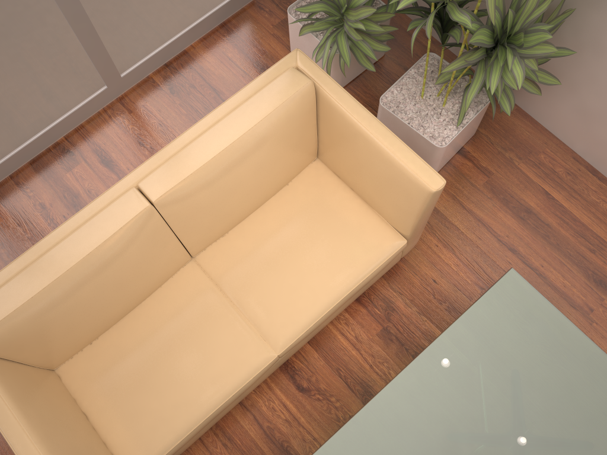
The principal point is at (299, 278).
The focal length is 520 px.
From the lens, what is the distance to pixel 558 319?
2.02 metres

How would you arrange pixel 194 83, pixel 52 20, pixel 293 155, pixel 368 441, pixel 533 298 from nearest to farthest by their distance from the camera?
pixel 368 441 → pixel 533 298 → pixel 293 155 → pixel 52 20 → pixel 194 83

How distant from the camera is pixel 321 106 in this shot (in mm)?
2179

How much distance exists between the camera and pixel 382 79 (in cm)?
305

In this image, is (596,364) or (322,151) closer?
(596,364)

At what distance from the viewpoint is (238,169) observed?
2082mm

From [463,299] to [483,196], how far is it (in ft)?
1.95

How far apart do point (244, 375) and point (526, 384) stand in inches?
42.9

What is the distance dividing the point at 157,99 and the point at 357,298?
167 cm

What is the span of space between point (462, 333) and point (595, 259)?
3.74 feet

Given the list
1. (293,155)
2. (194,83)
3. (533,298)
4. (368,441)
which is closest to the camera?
(368,441)

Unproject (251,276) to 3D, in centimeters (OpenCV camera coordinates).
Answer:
(-21, -1, 228)

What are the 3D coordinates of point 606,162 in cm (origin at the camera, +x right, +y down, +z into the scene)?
(160, -61, 274)

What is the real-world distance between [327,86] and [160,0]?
1.30 metres

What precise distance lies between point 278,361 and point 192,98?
1696 millimetres

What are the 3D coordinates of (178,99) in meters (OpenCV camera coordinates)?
(-0.71, -1.05, 3.07)

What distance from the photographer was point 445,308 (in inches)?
103

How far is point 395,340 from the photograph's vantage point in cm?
259

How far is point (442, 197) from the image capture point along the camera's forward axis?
2808 mm

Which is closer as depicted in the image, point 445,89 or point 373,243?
point 373,243

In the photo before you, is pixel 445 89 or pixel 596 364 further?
pixel 445 89

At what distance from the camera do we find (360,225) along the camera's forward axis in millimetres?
2327

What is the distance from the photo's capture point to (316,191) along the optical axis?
2402 millimetres
